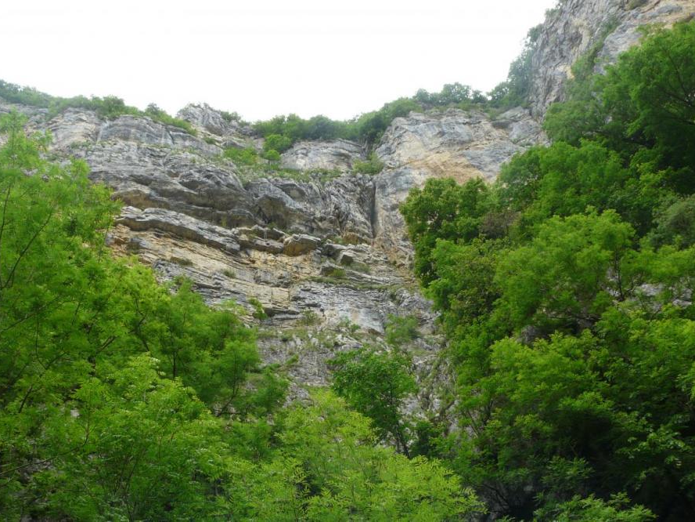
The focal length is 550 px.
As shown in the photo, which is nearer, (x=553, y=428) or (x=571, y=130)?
(x=553, y=428)

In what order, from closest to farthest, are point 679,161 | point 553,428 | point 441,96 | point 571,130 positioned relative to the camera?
point 553,428, point 679,161, point 571,130, point 441,96

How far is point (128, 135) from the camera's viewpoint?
3568 cm

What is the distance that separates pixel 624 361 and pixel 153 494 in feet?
29.8

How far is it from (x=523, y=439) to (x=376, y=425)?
3.84 metres

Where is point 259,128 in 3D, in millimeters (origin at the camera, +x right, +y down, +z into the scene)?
(-8018, -12063, 49686)

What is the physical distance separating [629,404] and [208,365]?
8957mm

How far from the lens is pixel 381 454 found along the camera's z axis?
10.8 meters

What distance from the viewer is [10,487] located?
7.60m

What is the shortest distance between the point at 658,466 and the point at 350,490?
5.41 meters

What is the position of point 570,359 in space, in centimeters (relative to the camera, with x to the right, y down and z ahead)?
(443, 195, 1099)

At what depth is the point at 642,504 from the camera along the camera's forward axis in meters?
9.85

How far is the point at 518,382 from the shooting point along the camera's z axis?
1161cm

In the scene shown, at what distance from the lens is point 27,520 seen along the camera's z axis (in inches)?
373

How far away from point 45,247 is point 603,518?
31.2 feet

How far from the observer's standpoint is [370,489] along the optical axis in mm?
9808

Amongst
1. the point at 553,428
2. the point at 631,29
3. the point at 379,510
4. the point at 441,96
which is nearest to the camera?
the point at 379,510

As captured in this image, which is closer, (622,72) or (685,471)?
(685,471)

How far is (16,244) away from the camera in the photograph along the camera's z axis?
795cm

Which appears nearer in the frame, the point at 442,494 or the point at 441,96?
the point at 442,494

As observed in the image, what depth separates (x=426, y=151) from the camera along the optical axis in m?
40.5

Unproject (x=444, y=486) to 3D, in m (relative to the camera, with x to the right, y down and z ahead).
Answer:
(1.74, 4.06, 9.92)

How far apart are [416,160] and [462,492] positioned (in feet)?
104
